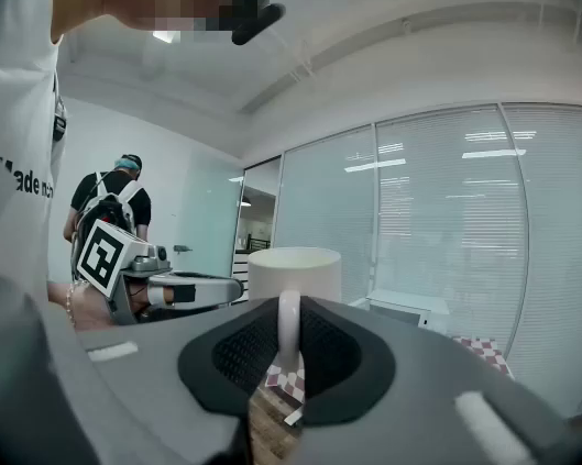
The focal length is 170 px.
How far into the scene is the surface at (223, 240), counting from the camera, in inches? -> 108.3
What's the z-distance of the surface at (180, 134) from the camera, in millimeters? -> 2061
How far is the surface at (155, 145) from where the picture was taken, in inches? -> 71.7
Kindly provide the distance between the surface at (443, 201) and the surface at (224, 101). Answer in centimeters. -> 369.9
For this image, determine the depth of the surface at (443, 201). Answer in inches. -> 38.6
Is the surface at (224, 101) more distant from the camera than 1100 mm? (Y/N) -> Y.
